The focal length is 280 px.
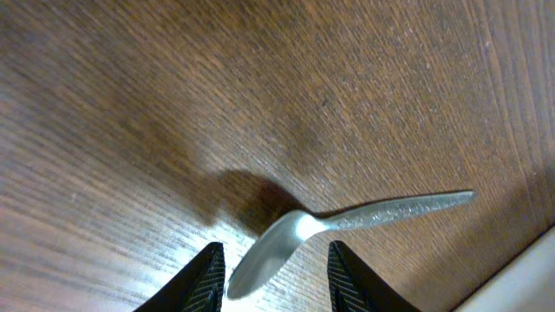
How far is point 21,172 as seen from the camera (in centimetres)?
7.6

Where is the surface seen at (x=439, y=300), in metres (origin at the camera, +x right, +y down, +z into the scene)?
(0.106, 0.095, 0.184)

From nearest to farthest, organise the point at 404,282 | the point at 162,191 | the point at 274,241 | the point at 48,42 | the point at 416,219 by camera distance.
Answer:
the point at 48,42 < the point at 162,191 < the point at 274,241 < the point at 416,219 < the point at 404,282

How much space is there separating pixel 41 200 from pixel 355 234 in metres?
0.12

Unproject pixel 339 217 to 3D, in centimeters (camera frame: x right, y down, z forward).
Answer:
(2.6, 2.6, 12.0)

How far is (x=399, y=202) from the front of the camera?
12.8 cm

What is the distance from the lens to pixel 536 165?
5.96 inches

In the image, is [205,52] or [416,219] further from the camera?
[416,219]

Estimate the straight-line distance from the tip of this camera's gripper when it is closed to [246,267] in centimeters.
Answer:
2.3

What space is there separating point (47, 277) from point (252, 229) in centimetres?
6.9

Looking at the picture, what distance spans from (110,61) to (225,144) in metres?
0.04

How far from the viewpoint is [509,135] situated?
5.25 inches

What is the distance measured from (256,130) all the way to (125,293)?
7.8 cm

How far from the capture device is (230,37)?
78 millimetres

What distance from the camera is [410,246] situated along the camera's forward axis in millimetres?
147

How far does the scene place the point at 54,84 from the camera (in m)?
0.07

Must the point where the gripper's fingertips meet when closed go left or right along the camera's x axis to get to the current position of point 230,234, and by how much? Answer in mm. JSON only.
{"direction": "left", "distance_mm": 17}

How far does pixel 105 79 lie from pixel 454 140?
0.13m

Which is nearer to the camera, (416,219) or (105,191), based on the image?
(105,191)

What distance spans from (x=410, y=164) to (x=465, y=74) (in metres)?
0.04

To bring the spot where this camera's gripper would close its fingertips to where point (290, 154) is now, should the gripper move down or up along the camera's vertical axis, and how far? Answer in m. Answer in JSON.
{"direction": "up", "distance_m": 0.034}

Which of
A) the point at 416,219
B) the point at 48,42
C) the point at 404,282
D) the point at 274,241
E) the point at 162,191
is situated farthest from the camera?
the point at 404,282

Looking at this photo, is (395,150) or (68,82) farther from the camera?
(395,150)

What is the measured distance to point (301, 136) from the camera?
0.322 feet

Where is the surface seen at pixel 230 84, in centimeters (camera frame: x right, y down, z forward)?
(-1.4, -2.1, 8.3)

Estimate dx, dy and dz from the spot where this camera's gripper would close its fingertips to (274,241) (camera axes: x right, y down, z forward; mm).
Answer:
(0, 0, 17)

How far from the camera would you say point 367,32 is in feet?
0.29
